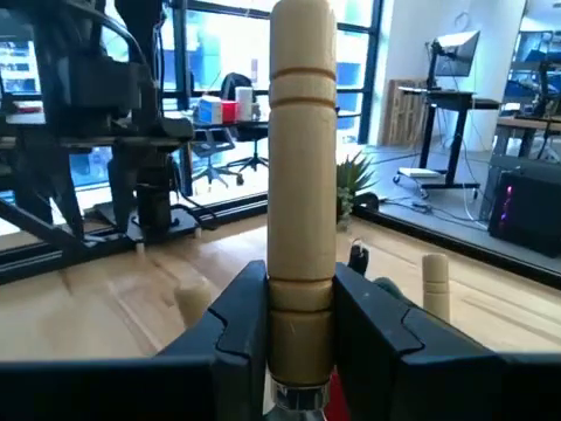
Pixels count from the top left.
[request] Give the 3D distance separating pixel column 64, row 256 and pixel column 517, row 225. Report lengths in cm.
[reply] 315.6 cm
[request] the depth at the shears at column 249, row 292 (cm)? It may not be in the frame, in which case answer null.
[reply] null
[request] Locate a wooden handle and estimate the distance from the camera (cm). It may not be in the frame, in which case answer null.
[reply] column 302, row 152, 9.0 cm
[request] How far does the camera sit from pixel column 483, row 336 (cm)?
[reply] 44.7 cm
